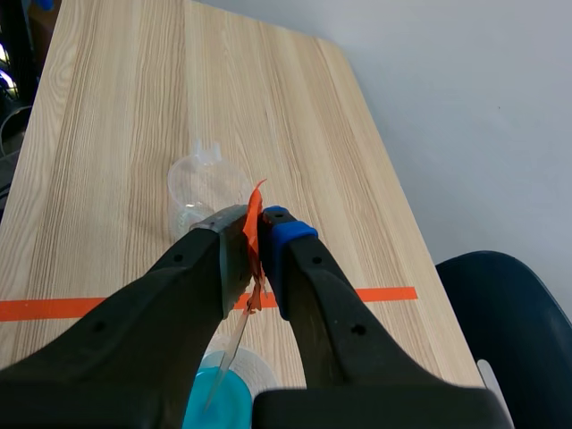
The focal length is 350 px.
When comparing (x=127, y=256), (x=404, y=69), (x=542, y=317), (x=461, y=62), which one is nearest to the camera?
(x=127, y=256)

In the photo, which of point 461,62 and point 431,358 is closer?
point 431,358

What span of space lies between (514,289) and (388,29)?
2.048 ft

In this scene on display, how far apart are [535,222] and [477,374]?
24.63 inches

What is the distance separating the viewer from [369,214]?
1.968ft

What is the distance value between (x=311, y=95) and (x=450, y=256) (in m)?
0.761

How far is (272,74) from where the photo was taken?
710mm

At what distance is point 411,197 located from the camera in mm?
1086

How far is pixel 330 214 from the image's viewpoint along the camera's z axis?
22.31 inches

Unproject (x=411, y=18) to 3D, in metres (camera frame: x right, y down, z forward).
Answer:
(0.271, -0.438, 0.779)

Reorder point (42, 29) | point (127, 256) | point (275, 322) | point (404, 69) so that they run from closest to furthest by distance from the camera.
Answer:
point (127, 256) → point (275, 322) → point (404, 69) → point (42, 29)

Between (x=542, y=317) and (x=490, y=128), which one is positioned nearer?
(x=542, y=317)

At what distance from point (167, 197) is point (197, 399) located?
25.3 cm

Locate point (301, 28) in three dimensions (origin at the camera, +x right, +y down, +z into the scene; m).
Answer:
(0.026, -0.465, 0.876)

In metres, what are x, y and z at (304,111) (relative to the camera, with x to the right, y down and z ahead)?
(0.026, -0.199, 0.686)

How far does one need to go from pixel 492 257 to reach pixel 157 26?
2.416ft

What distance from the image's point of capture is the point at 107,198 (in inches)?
17.17

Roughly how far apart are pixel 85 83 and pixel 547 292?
786 mm

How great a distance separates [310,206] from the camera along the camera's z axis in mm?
561

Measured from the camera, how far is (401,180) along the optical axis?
1060 millimetres

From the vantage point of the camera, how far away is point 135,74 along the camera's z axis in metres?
0.567

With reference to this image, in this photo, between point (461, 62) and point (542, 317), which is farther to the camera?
point (461, 62)

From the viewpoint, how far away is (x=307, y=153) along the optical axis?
624mm
